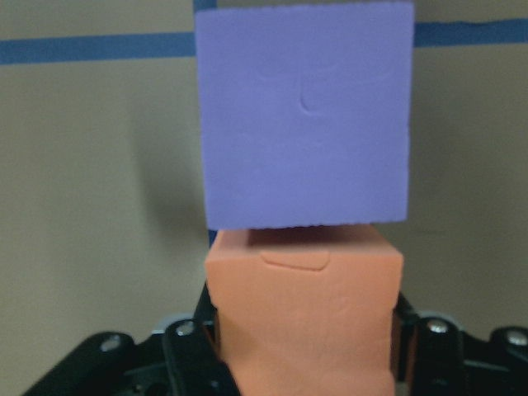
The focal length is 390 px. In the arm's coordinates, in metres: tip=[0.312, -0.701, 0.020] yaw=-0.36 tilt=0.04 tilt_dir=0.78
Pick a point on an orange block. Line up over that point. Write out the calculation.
Orange block: at (304, 305)
Where the gripper would land: (298, 290)
Offset right in the picture ≈ -0.001 m
Offset up in the picture ≈ 0.010 m, after correcting for the viewing angle (in raw pixels, the point is below the landing spot)
Picture right, in the arm's axes = (cos(yaw), sin(yaw)) = (cos(-0.36), sin(-0.36)) = (0.936, -0.352)
Picture up, in the arm's axes = (-sin(yaw), cos(yaw)) = (0.352, 0.936)
Move = offset right × picture right + offset up × picture up = -0.001 × (0.936, -0.352) + 0.010 × (0.352, 0.936) = (0.003, 0.010) m
New position = tip + move = (0.312, -0.701) + (0.003, 0.010) = (0.315, -0.691) m
Length of the move = √(0.003² + 0.010²) = 0.010 m
Already lined up (within 0.02 m)? 0.010 < 0.02, so yes
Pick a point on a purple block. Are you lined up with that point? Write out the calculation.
Purple block: at (305, 115)
Where the gripper would land: (298, 290)
Offset right in the picture ≈ -0.001 m
Offset up in the picture ≈ 0.069 m
Picture right, in the arm's axes = (cos(yaw), sin(yaw)) = (cos(-0.36), sin(-0.36)) = (0.936, -0.352)
Picture up, in the arm's axes = (-sin(yaw), cos(yaw)) = (0.352, 0.936)
Move = offset right × picture right + offset up × picture up = -0.001 × (0.936, -0.352) + 0.069 × (0.352, 0.936) = (0.023, 0.065) m
New position = tip + move = (0.312, -0.701) + (0.023, 0.065) = (0.335, -0.636) m
Length of the move = √(0.023² + 0.065²) = 0.069 m
Lined up (within 0.02 m)? 0.069 ≥ 0.02, so no
